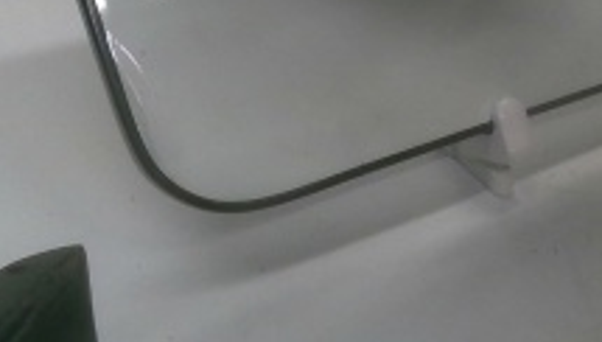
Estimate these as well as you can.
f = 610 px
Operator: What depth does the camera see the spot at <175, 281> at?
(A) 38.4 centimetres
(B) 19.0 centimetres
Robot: B
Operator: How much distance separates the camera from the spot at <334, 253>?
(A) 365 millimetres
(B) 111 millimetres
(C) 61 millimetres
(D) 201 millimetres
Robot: D
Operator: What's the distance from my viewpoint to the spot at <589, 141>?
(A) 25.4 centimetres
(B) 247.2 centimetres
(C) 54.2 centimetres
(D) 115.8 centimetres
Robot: A
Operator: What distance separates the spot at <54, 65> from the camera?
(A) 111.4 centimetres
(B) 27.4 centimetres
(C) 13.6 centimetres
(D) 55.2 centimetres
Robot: B
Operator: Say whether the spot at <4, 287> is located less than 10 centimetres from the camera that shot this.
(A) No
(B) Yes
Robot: B
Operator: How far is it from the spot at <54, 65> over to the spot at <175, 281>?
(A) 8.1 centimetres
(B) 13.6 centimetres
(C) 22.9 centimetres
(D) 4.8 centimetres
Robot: B
